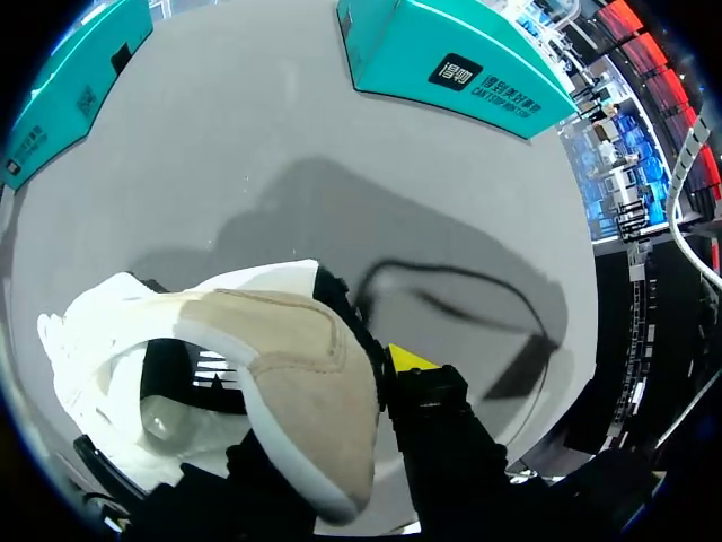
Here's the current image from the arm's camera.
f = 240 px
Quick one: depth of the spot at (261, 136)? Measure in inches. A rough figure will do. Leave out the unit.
8
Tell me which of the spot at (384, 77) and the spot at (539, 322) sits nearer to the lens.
spot at (384, 77)
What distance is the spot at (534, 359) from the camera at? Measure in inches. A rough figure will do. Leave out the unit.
11
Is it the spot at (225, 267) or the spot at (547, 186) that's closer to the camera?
spot at (225, 267)
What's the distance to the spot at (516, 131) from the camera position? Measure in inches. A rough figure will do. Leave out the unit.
13
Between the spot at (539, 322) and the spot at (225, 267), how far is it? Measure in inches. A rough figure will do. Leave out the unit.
16
